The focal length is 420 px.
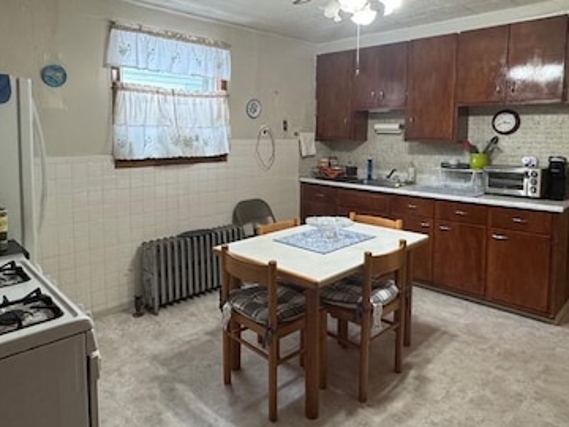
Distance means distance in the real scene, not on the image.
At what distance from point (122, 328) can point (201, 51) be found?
7.64ft

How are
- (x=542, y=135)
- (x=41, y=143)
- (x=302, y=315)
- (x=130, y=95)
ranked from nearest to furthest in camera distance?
(x=41, y=143)
(x=302, y=315)
(x=130, y=95)
(x=542, y=135)

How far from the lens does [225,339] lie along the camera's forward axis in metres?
2.42

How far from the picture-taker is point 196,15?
3.39 m

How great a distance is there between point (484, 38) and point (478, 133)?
87cm

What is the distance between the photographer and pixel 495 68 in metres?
3.51

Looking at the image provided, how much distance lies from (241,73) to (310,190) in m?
1.50

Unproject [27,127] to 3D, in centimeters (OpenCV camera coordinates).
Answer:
(-118, -40, 179)

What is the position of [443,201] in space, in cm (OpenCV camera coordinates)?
(133, -13, 365)

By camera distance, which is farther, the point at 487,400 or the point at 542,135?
the point at 542,135

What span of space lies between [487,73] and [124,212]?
3230mm

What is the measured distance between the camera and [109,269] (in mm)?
3228

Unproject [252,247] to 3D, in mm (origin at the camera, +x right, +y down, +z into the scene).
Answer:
(-199, 184, 2463)

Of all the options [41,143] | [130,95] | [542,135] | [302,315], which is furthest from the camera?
[542,135]

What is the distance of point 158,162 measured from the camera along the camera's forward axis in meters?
3.40

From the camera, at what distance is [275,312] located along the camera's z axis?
212 cm

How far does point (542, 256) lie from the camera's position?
328 centimetres

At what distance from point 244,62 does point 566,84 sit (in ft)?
8.77

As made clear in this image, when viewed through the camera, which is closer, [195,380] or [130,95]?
[195,380]

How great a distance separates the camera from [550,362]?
9.25 ft

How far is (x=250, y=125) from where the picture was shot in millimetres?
4091

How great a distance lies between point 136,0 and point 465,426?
3426mm

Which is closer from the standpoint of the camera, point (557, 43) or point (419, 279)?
point (557, 43)
